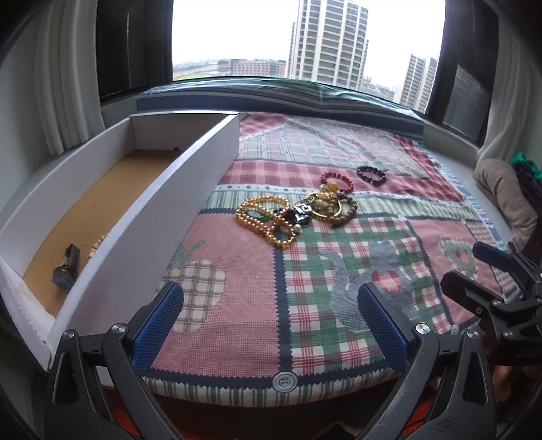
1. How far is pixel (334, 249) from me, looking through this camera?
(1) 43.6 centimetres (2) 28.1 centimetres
2
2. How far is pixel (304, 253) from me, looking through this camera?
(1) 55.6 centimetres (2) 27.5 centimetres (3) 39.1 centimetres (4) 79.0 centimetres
2
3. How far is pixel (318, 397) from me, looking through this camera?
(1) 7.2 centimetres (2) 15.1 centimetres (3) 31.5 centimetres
2
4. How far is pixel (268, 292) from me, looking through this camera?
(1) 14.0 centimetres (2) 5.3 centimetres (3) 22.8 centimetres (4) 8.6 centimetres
3
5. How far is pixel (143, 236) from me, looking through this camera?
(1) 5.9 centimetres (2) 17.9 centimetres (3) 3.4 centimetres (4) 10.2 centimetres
2
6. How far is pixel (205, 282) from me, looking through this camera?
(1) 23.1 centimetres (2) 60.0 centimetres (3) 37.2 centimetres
1
